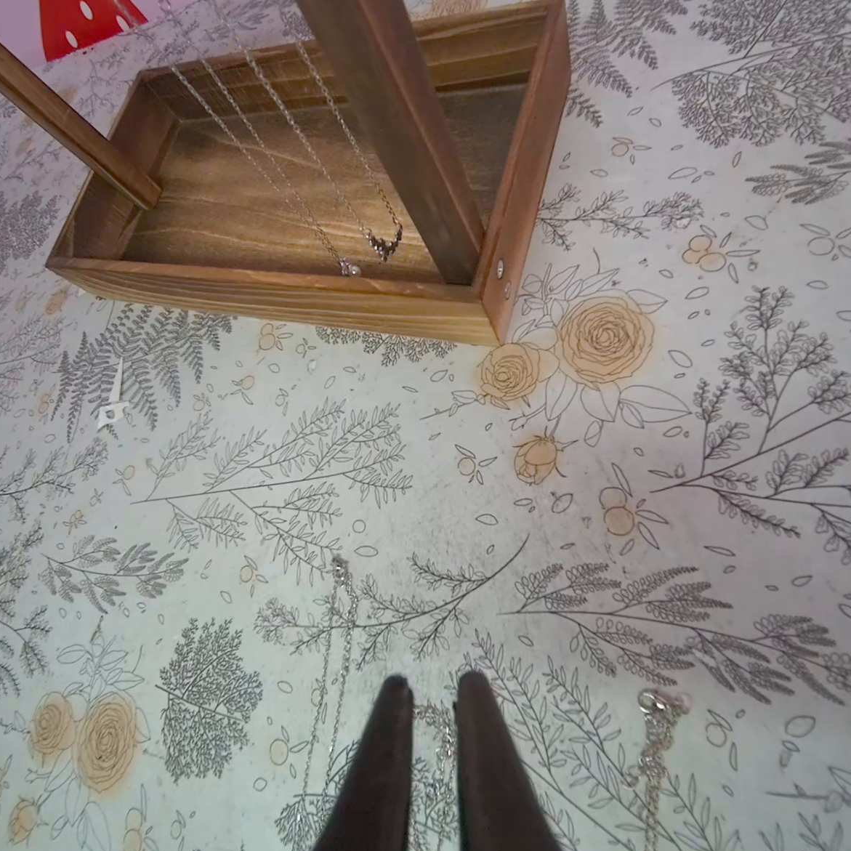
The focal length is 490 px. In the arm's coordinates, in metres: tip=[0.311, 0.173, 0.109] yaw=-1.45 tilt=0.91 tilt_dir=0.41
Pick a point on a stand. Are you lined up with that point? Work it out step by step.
Stand: at (268, 291)
Spot straight below the gripper: (516, 684)
Error right in the image ≈ -0.102 m
Error up in the image ≈ 0.154 m
Image right, in the arm's axes = (cos(yaw), sin(yaw)) = (cos(-1.45), sin(-1.45)) = (0.121, -0.993)
Image up, in the arm's axes = (-sin(yaw), cos(yaw)) = (0.993, 0.121)
Move = error right * image right + error up * image up = -0.102 * (0.121, -0.993) + 0.154 * (0.993, 0.121) = (0.141, 0.120) m
Goal = tip + move = (0.311, 0.173) + (0.141, 0.120) = (0.452, 0.293) m
Length of the move = sqrt(0.141^2 + 0.120^2) = 0.185 m
Lined up (within 0.02 m)? 0.185 >= 0.02, so no
